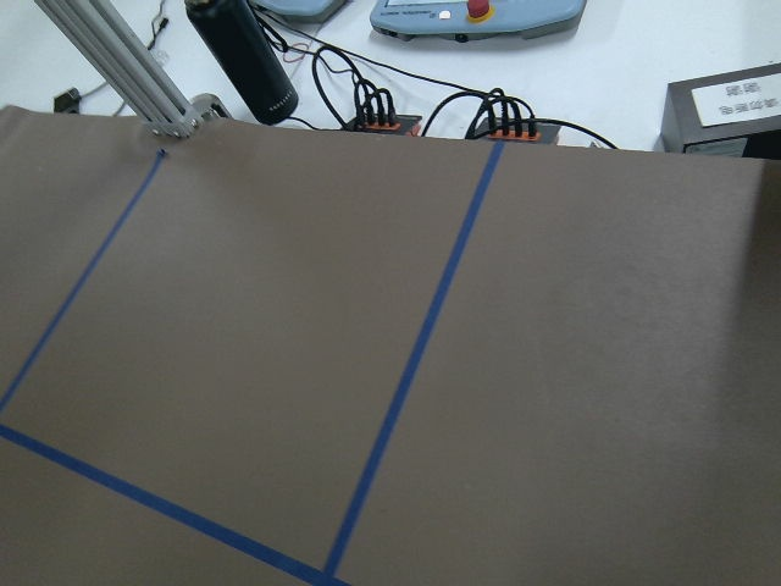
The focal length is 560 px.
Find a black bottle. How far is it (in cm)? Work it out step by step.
Location: (226, 25)
Endpoints: (223, 67), (265, 39)
Apparent span = √((265 − 223)² + (67 − 39)²) = 50 px
True span ≈ 6.2 cm
Distance = focal length × true span / apparent span = 560 × 6.2 / 50 = 69.4 cm
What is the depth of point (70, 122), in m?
0.804
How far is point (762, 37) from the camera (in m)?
0.586
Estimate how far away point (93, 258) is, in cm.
64.0
